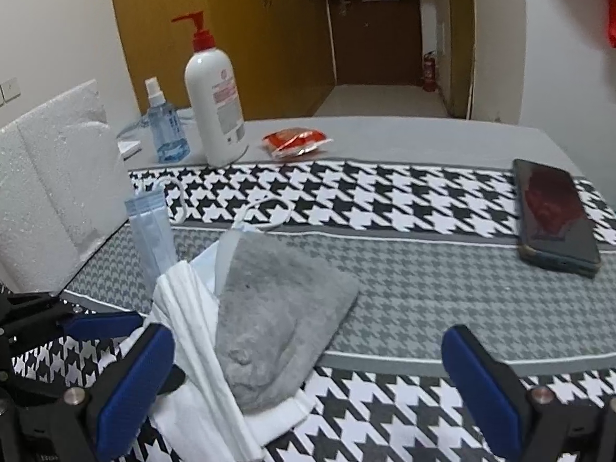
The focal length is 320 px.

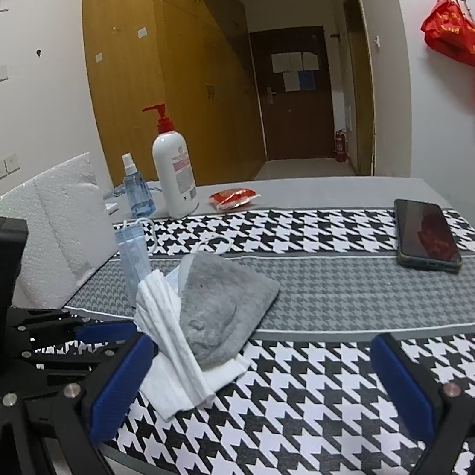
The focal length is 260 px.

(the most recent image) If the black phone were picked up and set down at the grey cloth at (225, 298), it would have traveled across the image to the left.
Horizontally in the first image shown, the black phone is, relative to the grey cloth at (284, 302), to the right.
